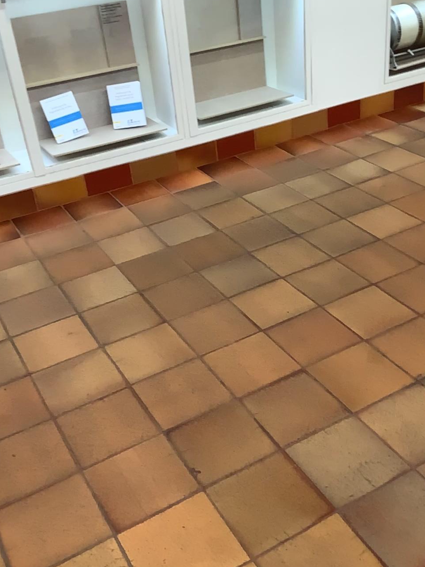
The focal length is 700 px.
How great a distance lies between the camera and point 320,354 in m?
2.29

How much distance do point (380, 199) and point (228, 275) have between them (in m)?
0.93

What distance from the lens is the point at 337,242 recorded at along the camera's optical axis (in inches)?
115

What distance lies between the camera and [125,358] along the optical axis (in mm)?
2385

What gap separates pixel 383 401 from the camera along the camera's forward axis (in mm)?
2081

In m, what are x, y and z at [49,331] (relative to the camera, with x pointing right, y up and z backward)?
(-0.58, -0.17, -2.57)

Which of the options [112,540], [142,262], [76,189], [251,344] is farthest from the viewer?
[76,189]

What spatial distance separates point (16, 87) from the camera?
3188mm

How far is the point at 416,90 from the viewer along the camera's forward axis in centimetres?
437

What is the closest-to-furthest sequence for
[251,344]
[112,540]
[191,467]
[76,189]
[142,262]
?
[112,540] < [191,467] < [251,344] < [142,262] < [76,189]

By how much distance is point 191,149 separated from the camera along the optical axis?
151 inches

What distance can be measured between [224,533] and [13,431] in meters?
0.75

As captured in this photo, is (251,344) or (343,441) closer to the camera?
(343,441)

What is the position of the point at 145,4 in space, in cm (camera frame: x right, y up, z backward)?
(-32, 134, -336)

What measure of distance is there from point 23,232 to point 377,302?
1.68 metres

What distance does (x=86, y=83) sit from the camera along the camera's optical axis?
3650 millimetres

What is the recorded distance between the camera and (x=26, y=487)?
76.0 inches

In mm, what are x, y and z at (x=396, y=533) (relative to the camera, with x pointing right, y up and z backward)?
(441, -598, -1680)

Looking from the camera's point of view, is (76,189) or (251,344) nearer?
(251,344)

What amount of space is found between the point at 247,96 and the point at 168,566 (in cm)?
303

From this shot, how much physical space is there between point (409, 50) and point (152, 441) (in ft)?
10.7

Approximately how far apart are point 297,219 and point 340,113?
131cm

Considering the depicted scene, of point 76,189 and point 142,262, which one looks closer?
point 142,262
